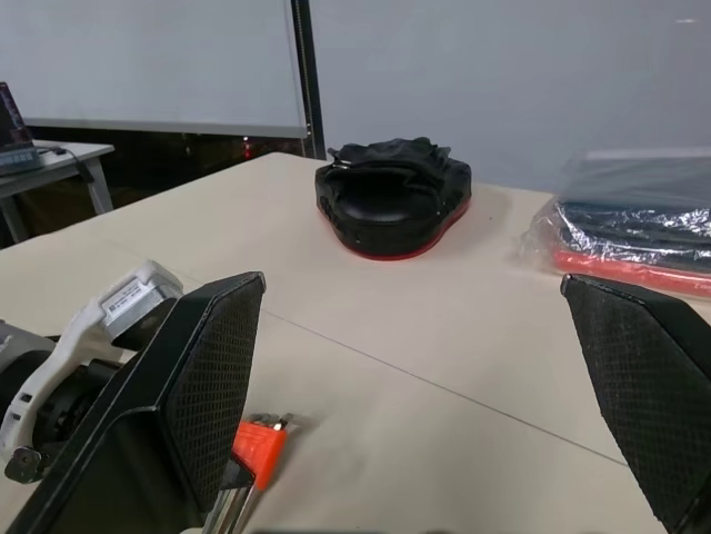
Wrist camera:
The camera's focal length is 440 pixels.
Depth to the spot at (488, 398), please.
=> 27.6 cm
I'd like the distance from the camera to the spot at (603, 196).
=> 39.8 cm
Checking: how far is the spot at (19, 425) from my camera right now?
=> 18.6 cm
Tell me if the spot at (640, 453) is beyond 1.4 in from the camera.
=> Yep
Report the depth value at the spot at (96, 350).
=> 20.9 cm
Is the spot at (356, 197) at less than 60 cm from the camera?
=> Yep
